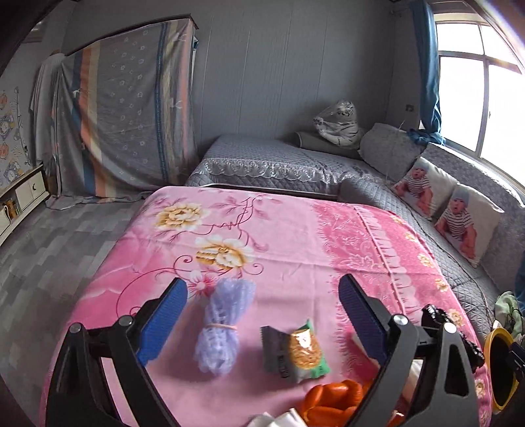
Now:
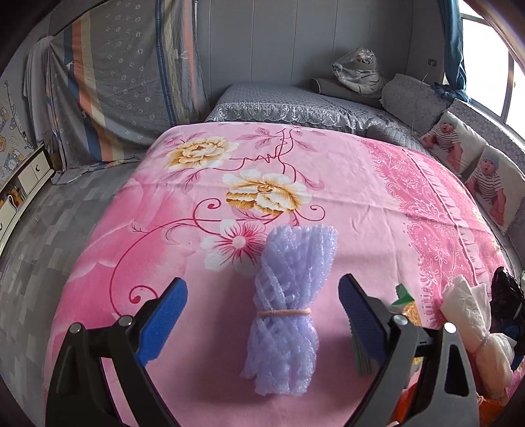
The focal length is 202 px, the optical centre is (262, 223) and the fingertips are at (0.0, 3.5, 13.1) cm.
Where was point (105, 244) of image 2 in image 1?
[112, 278]
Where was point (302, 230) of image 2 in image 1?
[237, 281]
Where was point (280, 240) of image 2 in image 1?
[223, 286]
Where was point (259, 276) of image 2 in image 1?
[208, 305]
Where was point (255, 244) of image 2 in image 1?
[211, 288]
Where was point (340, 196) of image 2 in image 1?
[278, 256]
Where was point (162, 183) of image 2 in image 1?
[153, 239]
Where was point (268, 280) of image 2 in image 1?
[211, 307]
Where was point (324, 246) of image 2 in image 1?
[244, 291]
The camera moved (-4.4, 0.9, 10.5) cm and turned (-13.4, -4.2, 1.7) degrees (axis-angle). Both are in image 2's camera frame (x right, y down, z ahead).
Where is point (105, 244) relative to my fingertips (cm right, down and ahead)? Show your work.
Match in image 1: (112, 278)
Lens distortion: too large to triangulate
Estimated depth: about 16.9 cm
Right of the camera: about -17.1 cm
Down from the camera: about 2.3 cm
From the fingertips = (right, down, depth) - fingertips = (-17.1, 2.3, 16.9) - (0.0, 3.5, 13.1) = (-17.1, -1.2, 3.8) cm
If I closed now, would that point be between the fingertips? no
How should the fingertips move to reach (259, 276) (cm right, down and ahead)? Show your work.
Match in image 1: (208, 305)
Lens distortion: too large to triangulate
Estimated depth: about 13.7 cm
Right of the camera = (x - centre x) * depth / focal length = (259 - 262) * 13.7 / 202 = -0.2 cm
Down from the camera = (y - centre y) * depth / focal length = (276 - 223) * 13.7 / 202 = 3.6 cm
From the fingertips = (right, down, depth) - fingertips = (-0.2, 3.6, 13.7) - (0.0, 3.5, 13.1) = (-0.2, 0.1, 0.6) cm
If I closed now, would that point be between the fingertips? maybe
